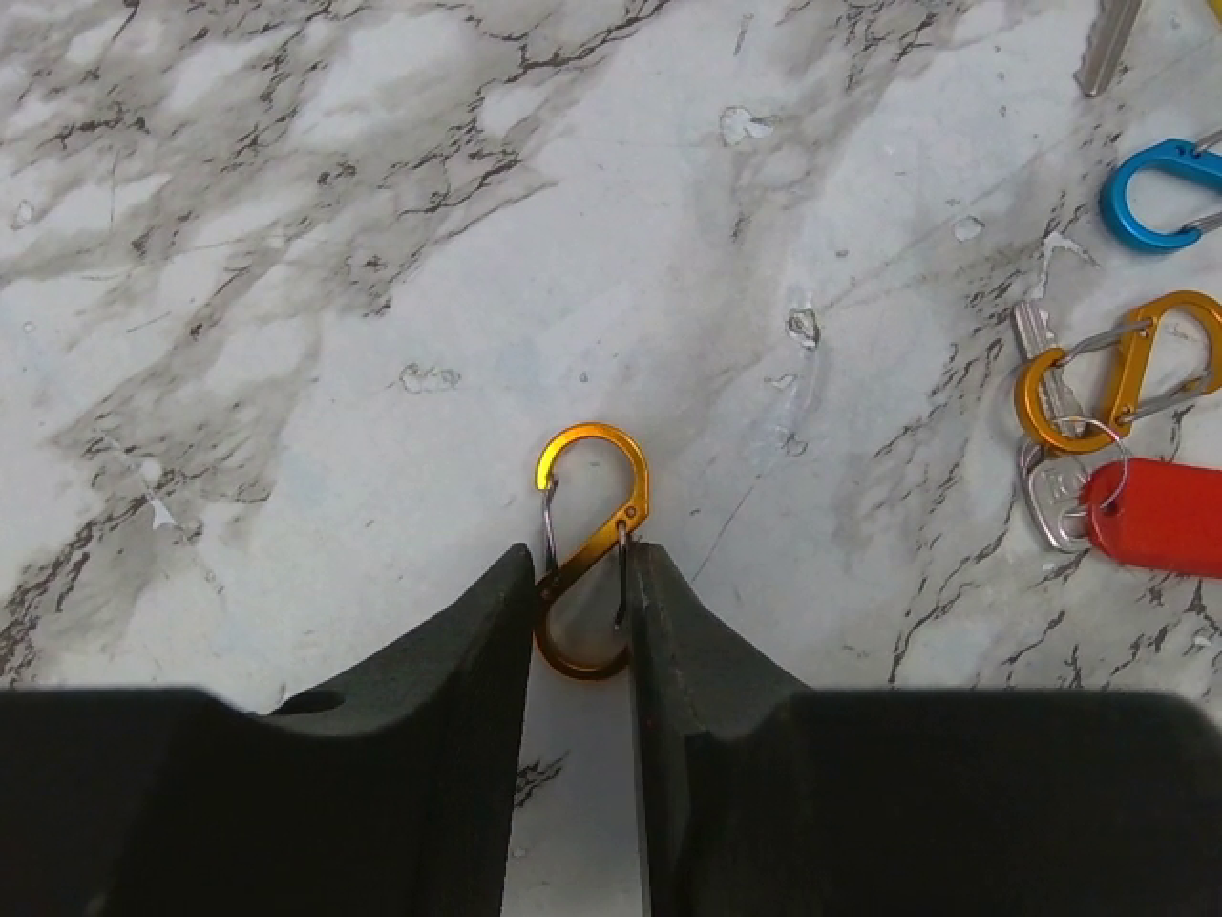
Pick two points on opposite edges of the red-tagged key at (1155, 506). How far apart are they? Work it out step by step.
Actual size: about 2.1 cm
Endpoints: (1147, 566), (1162, 462)
Apparent size = sqrt((1162 - 1147)^2 + (566 - 462)^2) = 105 px
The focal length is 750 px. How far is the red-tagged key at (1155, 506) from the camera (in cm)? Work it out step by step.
Depth = focal length * actual size / apparent size = 750 * 2.1 / 105 = 15.0 cm
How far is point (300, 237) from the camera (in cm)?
15.7
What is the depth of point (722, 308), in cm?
15.7
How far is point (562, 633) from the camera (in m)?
0.152
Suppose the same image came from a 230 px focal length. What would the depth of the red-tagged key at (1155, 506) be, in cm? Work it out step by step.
Depth = focal length * actual size / apparent size = 230 * 2.1 / 105 = 4.6 cm
